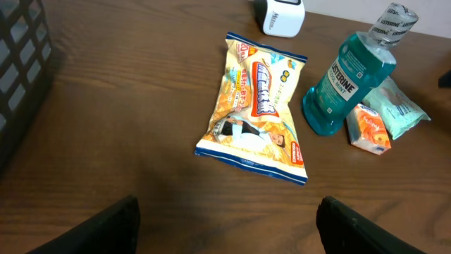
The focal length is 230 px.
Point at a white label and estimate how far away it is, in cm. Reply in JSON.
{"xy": [345, 87], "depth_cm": 28.7}
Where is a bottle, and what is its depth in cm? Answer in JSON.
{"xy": [363, 64], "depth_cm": 26.1}
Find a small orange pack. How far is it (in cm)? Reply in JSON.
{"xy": [368, 135], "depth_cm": 32.9}
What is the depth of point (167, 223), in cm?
21.8
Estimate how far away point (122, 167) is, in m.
0.239
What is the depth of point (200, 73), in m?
0.359
